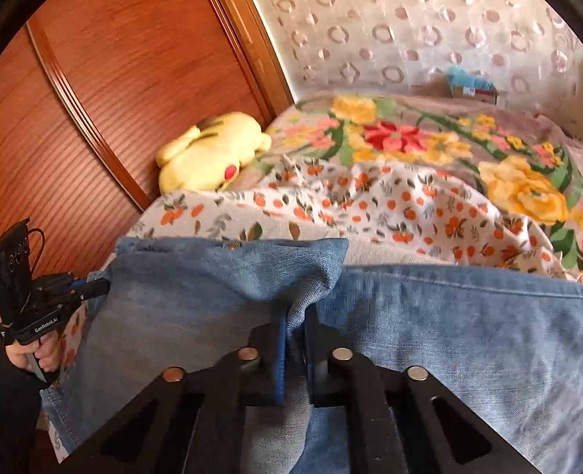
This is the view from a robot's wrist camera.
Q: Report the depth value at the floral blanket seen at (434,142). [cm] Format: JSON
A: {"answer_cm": 56.5}
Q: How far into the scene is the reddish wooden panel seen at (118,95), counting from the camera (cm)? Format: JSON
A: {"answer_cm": 54.5}
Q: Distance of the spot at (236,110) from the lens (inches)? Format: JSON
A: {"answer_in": 38.0}
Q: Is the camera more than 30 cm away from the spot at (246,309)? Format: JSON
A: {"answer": false}
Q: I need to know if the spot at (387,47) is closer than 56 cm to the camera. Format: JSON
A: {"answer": false}
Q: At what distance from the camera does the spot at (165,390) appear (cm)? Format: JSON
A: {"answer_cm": 5.9}
